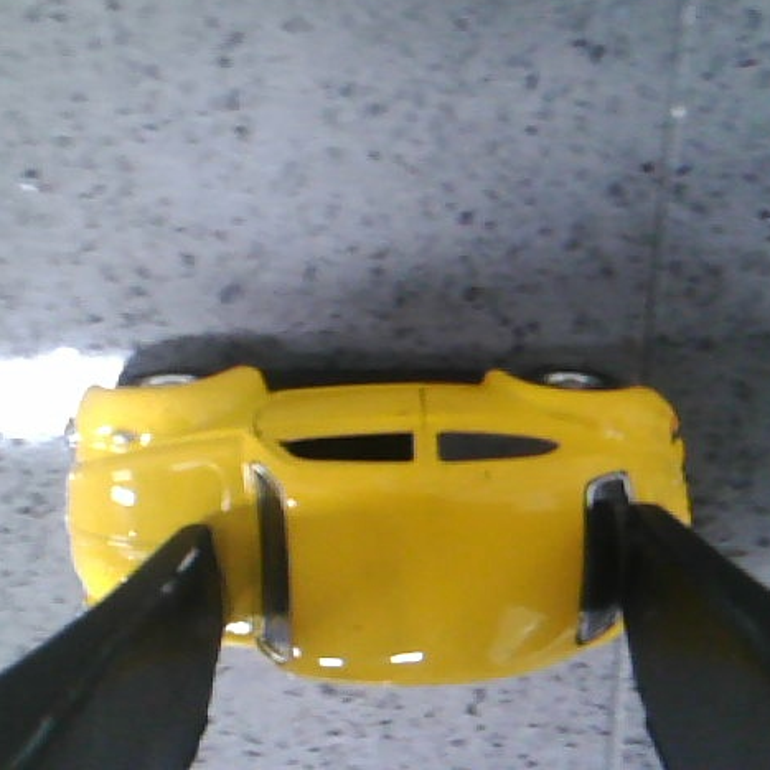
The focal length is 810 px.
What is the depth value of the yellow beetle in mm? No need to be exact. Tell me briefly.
That's 111 mm.
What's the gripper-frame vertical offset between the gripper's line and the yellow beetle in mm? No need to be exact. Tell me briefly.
Estimate: 10 mm up.
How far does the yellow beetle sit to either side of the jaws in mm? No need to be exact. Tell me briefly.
6 mm to the left, approximately.
